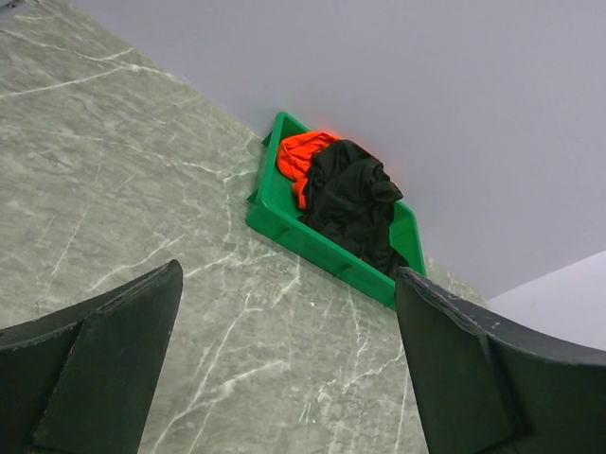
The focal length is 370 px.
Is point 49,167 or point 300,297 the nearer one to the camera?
point 49,167

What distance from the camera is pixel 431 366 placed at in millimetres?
107

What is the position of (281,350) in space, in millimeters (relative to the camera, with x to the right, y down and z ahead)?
(-25, 151, 462)

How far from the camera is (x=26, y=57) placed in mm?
435

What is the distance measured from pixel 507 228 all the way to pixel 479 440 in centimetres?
85.7

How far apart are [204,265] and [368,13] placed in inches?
16.71

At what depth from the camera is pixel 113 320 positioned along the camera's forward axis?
0.096 m

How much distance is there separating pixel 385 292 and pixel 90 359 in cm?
57.7

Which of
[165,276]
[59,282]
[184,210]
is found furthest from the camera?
[184,210]

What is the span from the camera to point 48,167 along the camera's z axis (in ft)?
1.260

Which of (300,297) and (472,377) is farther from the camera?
(300,297)

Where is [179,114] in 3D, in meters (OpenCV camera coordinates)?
(-0.186, -0.174, 0.561)

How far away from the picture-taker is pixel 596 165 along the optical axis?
2.262ft

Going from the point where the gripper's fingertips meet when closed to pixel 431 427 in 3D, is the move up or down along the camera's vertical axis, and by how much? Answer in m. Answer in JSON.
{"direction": "down", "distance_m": 0.040}

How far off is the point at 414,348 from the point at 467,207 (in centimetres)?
73.9

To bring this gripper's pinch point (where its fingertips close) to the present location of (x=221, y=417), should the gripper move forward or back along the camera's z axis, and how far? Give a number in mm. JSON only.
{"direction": "forward", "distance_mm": 221}

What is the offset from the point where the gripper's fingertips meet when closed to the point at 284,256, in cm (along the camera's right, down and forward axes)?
(-2.0, 2.3, 40.6)

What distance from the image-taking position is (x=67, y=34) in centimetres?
49.5

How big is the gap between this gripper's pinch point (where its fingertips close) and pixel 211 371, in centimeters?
28.7

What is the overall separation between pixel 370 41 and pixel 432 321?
1.822 ft

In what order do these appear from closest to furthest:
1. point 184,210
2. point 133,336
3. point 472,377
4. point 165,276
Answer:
point 472,377 < point 133,336 < point 165,276 < point 184,210

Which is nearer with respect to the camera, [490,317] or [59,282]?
[490,317]

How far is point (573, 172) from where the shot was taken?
70.5 cm

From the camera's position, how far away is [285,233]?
53.2cm

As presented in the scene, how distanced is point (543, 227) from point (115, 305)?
92.6 centimetres

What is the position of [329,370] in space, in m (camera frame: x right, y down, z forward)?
(0.037, 0.190, 0.498)

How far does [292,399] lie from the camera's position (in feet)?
1.430
